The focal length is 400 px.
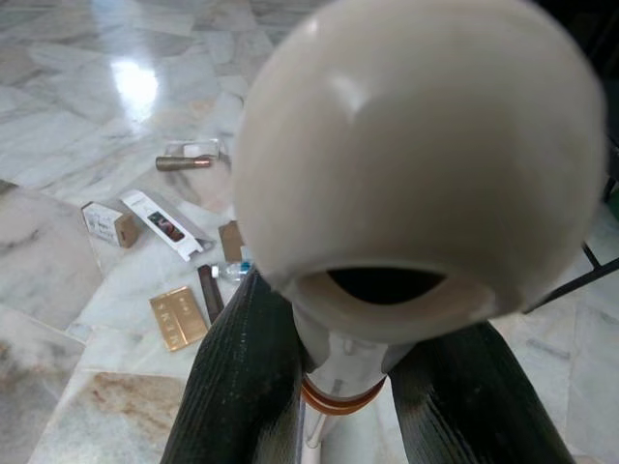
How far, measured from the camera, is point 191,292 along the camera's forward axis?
2.851ft

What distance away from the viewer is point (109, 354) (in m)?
0.776

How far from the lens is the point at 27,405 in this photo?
709 mm

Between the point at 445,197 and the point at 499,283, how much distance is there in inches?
0.64

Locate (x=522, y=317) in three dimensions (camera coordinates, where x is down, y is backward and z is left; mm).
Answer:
(199, -886, -468)

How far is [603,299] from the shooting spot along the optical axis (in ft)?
3.069

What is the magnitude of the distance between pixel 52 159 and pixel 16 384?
0.670 meters

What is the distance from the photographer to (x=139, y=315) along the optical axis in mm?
832

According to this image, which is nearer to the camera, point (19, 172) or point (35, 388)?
point (35, 388)

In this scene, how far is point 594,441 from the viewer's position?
72.8 cm

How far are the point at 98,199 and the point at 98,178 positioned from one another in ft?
0.290

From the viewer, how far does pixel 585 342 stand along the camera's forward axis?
85.8 centimetres

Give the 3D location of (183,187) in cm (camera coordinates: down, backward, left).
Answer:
(-12.0, -109.7, 37.3)

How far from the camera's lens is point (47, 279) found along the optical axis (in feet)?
2.865

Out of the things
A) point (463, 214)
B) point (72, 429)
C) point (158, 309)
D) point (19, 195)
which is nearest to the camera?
point (463, 214)

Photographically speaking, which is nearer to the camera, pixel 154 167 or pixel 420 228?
pixel 420 228

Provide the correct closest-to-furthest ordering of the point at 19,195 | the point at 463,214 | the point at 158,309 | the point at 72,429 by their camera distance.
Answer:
the point at 463,214, the point at 72,429, the point at 158,309, the point at 19,195

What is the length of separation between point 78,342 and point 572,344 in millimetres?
1042

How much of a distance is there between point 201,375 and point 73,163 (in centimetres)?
128.8

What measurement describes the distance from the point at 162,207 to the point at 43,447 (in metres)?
0.575

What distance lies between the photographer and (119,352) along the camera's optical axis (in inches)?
30.64

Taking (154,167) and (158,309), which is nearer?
(158,309)

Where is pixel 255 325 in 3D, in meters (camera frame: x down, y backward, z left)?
(0.015, -0.063, 0.010)
